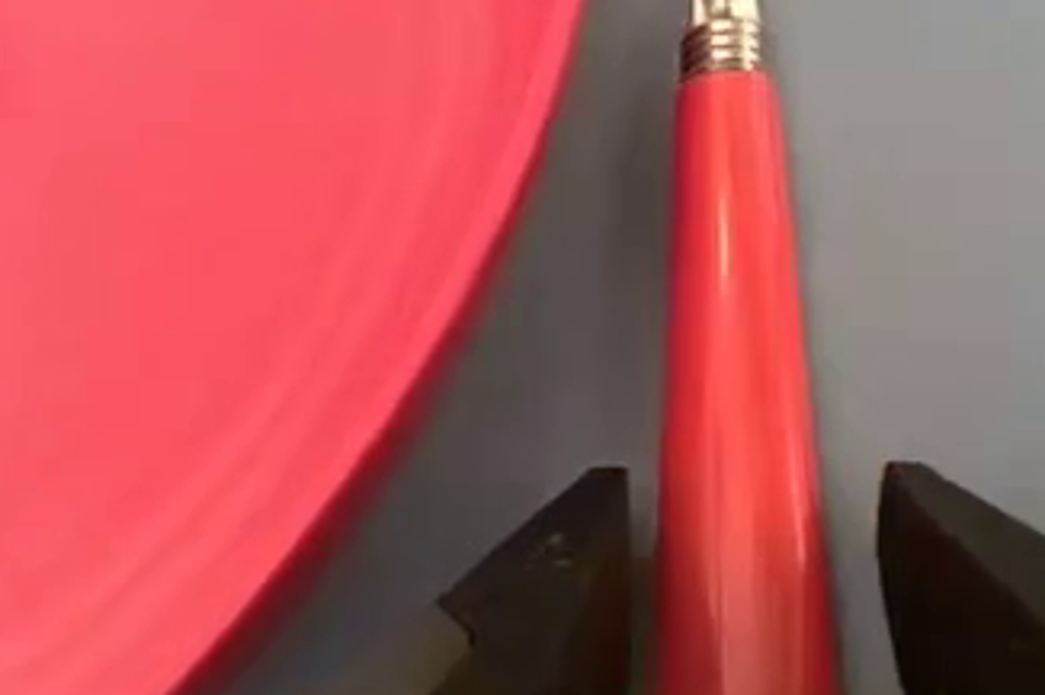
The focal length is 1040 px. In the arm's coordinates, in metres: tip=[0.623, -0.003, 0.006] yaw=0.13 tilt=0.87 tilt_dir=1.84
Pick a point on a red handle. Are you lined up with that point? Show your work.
Red handle: pixel (732, 373)
Spot straight below the gripper: (754, 528)
Error right in the picture ~ -0.001 m
Error up in the picture ~ 0.011 m
Picture right, in the arm's axes = (cos(yaw), sin(yaw)) = (cos(0.13), sin(0.13)) = (0.992, 0.130)
Picture up, in the arm's axes = (-sin(yaw), cos(yaw)) = (-0.130, 0.992)
Move = error right * picture right + error up * picture up = -0.001 * (0.992, 0.130) + 0.011 * (-0.130, 0.992) = (-0.002, 0.011) m
New position = tip + move = (0.623, -0.003) + (-0.002, 0.011) = (0.621, 0.008) m
Distance to move = sqrt((-0.002)**2 + 0.011**2) = 0.011 m
Lined up (within 0.02 m)? 0.011 < 0.02, so yes
